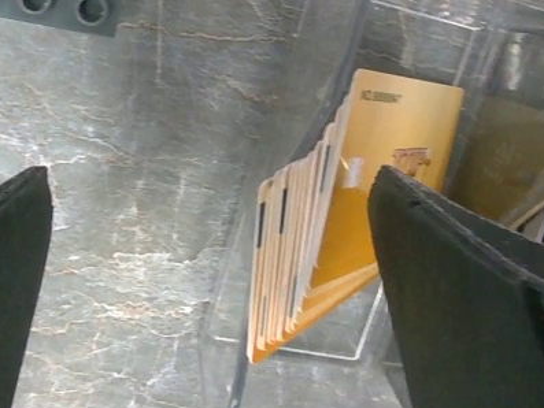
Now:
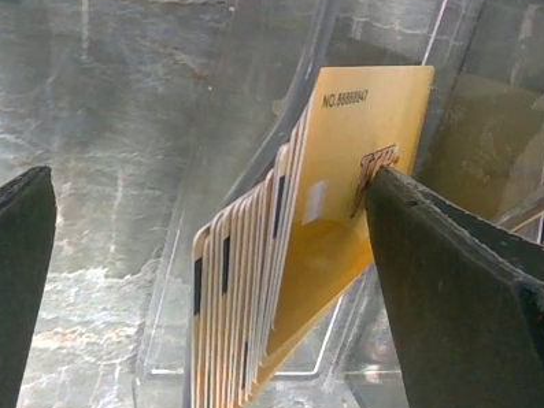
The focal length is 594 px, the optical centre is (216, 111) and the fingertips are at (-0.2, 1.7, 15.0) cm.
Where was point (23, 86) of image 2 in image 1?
[112, 102]
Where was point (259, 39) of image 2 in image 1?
[296, 68]
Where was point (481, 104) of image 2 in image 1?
[498, 120]
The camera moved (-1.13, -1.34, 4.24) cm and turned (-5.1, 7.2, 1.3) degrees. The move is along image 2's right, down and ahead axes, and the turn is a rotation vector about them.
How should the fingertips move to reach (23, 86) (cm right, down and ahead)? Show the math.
Match in image 1: (112, 102)
Lens distortion: small
Corrected for the turn = (112, 102) rotated by (5.1, -7.2, -1.3) degrees = (31, 51)
Disparity in y = 51 − 86 = -35 px
Pixels from centre = 51 − 111 = -60 px
Depth = (focal length × move down − pixels from centre × move ahead) ÷ disparity = (594 × (-1.34) − (-60) × 4.24) ÷ (-35) = (-795.96 − (-254.4)) ÷ (-35) = -541.56 ÷ (-35) = 15.5 cm
Right of the camera = (x − centre x) × depth ÷ focal length = (23 − 216) × 15.5 ÷ 594 = -5.0 cm
Down from the camera = (y − centre y) × depth ÷ focal length = (86 − 111) × 15.5 ÷ 594 = -0.7 cm
From the fingertips = (right, down, depth) − fingertips = (-5.0, -0.7, 15.5) − (-0.2, 1.7, 15.0) = (-4.8, -2.4, 0.5) cm
Between the fingers? no
